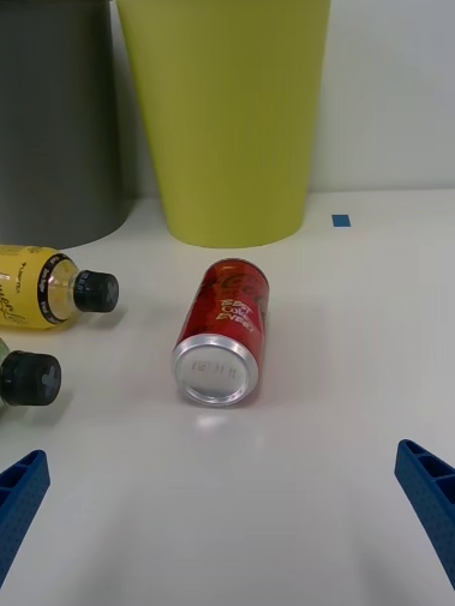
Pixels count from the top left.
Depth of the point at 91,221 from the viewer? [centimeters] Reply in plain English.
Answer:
Around 52.3 centimeters.
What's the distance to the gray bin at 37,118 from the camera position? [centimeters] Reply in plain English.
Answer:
I'd say 43.7 centimeters.
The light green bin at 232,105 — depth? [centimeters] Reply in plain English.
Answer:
About 41.2 centimeters from the camera.
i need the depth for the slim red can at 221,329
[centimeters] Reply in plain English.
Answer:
About 26.8 centimeters.
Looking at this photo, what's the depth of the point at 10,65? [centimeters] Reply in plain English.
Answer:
It's roughly 40.3 centimeters from the lens.
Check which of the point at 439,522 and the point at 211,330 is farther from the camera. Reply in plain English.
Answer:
The point at 211,330 is further.
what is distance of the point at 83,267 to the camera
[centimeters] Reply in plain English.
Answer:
The depth is 47.7 centimeters.
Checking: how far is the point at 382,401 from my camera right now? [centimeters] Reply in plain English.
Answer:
Around 28.6 centimeters.
